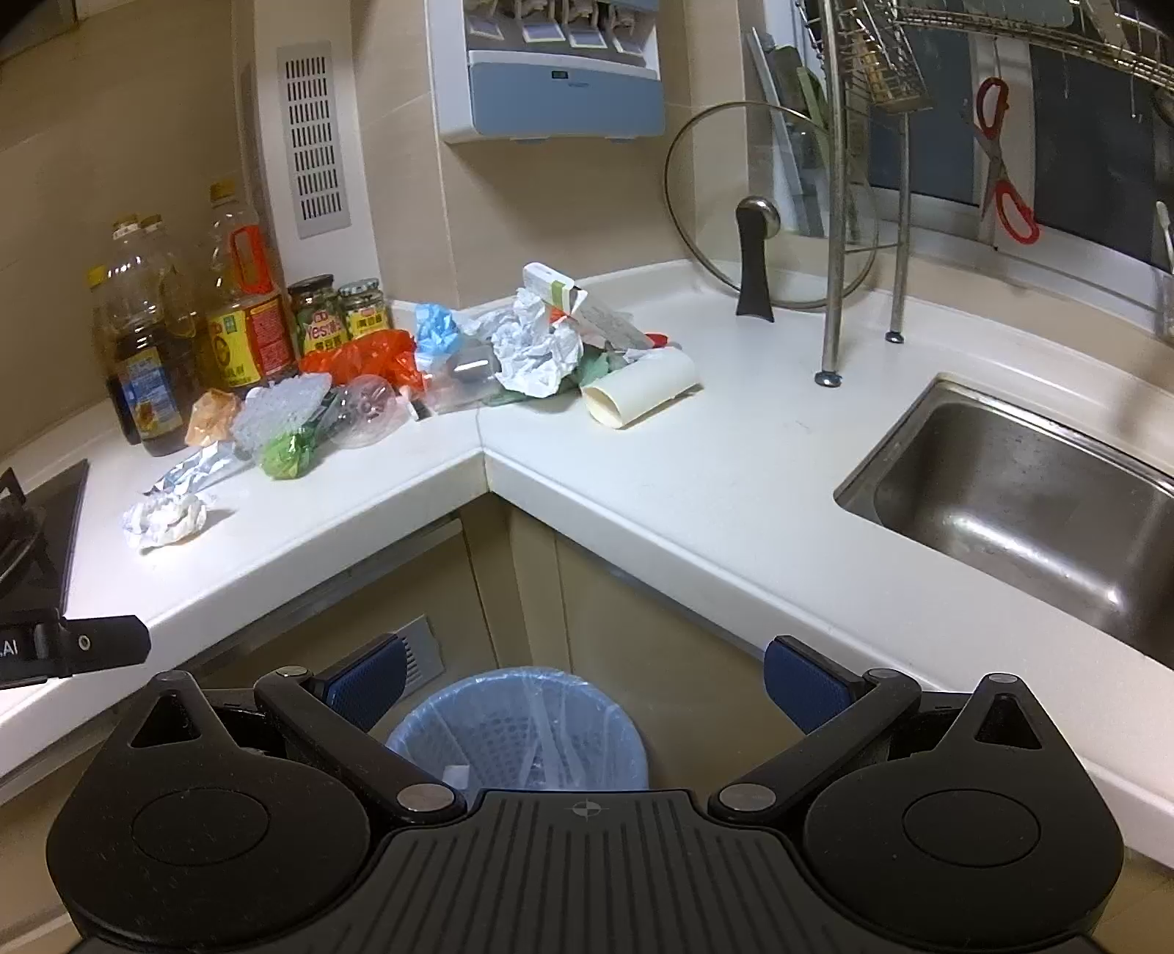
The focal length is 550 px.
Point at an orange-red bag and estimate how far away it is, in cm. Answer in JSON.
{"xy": [367, 357], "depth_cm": 51.2}
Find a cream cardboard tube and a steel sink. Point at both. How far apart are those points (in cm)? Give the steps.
Cream cardboard tube: at (639, 393), depth ~ 45.2 cm
Steel sink: at (1028, 507), depth ~ 49.9 cm
Offset in the image plane ~ 49.8 cm
Depth offset = 49.9 - 45.2 = 4.7 cm
Distance = sqrt(offset in the image plane**2 + depth offset**2) = sqrt(49.8**2 + 4.7**2) = 50.0 cm
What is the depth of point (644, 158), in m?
0.692
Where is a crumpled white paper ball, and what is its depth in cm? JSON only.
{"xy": [166, 519], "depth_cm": 34.3}
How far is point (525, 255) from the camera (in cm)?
63.4
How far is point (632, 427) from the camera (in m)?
0.453
